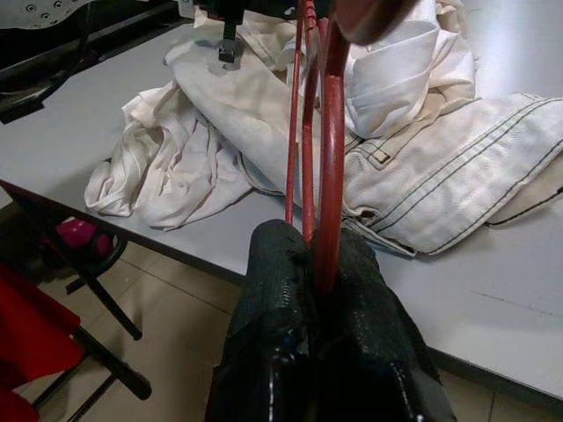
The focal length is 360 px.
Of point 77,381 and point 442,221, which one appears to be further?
point 77,381

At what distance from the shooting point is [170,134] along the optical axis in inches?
13.34

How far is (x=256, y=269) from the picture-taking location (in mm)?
70

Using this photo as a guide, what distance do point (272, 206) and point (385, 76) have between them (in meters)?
0.12

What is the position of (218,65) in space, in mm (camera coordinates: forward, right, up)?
(265, -46, 107)

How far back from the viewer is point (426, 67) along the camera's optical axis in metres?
0.22

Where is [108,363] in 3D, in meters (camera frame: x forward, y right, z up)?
(0.959, -0.463, -0.417)

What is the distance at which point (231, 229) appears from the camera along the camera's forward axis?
26.1 cm

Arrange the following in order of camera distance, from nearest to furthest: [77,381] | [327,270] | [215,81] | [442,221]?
[327,270] → [442,221] → [215,81] → [77,381]

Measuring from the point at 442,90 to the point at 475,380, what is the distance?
210 millimetres

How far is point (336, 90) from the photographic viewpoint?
0.202ft

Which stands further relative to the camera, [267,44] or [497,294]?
[267,44]

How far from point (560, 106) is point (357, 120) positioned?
0.10 metres

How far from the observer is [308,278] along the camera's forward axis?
6.7 centimetres

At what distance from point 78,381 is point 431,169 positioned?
47.52 inches

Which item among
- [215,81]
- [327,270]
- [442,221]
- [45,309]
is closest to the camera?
[327,270]

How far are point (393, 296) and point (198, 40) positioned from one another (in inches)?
10.96

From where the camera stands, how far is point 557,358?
155mm

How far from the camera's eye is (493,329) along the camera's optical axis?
6.65 inches

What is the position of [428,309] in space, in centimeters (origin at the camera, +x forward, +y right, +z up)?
(18.2, 7.6, -5.2)

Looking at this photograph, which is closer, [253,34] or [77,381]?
[253,34]

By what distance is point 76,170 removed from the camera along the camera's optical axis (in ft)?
1.25

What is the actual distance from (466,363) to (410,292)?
0.04 metres
